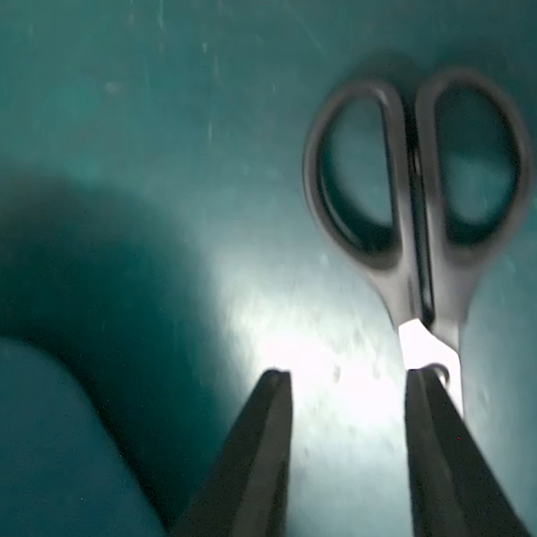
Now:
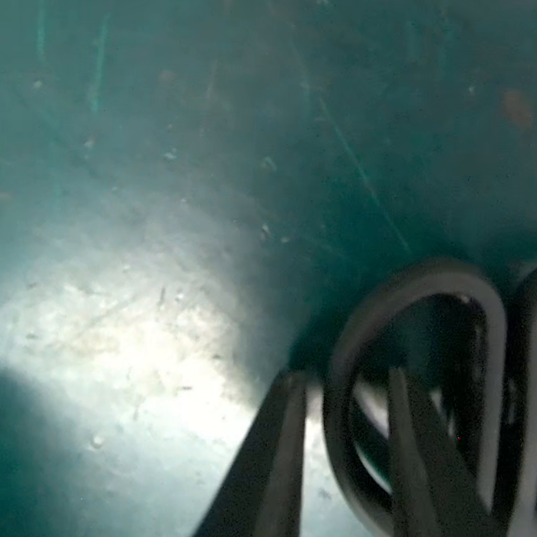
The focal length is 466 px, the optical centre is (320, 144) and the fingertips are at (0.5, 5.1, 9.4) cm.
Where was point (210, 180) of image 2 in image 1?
[227, 57]
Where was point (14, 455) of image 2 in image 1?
[140, 244]
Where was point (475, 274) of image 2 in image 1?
[379, 79]
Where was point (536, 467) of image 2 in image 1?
[439, 210]
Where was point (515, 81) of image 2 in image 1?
out of view
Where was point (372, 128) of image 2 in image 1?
[314, 7]
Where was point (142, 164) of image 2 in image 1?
[190, 54]
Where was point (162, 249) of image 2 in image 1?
[208, 105]
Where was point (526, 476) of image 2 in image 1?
[430, 216]
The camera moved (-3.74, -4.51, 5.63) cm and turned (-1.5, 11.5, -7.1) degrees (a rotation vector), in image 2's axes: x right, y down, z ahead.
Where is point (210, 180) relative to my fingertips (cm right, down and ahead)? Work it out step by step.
In image 1: (227, 57)
Lens distortion: small
With the camera's turn undone = (227, 57) rotated by (1.5, -11.5, 7.1) degrees = (137, 21)
Disparity in y = 21 - 180 = -159 px
Pixels from centre = 21 - 144 = -123 px
Depth = (focal length × move down - pixels from centre × move ahead) / disparity = (466 × (-4.51) - (-123) × 5.63) / (-159) = (-2101.66 - (-692.49)) / (-159) = -1409.17 / (-159) = 8.9 cm
Right of the camera = (x - centre x) × depth / focal length = (210 - 320) × 8.9 / 466 = -2.1 cm
Down from the camera = (y - centre y) × depth / focal length = (180 - 144) × 8.9 / 466 = 0.7 cm
From the fingertips = (right, down, depth) - fingertips = (-2.1, 0.7, 8.9) - (0.5, 5.1, 9.4) = (-2.6, -4.4, -0.5) cm
Between the fingers? no
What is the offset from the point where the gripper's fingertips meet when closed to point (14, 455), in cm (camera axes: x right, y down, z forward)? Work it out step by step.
In image 1: (140, 244)
Lens distortion: small
With the camera's turn undone = (140, 244) rotated by (1.5, -11.5, 7.1) degrees = (11, 210)
Disparity in y = 210 - 455 = -245 px
Pixels from centre = 210 - 144 = 66 px
Depth = (focal length × move down - pixels from centre × move ahead) / disparity = (466 × (-4.51) - 66 × 5.63) / (-245) = (-2101.66 - 371.58) / (-245) = -2473.24 / (-245) = 10.1 cm
Right of the camera ≈ -6.7 cm
Down from the camera ≈ 6.3 cm
From the fingertips = (right, down, depth) - fingertips = (-6.7, 6.3, 10.1) - (0.5, 5.1, 9.4) = (-7.2, 1.2, 0.7) cm
Between the fingers? no
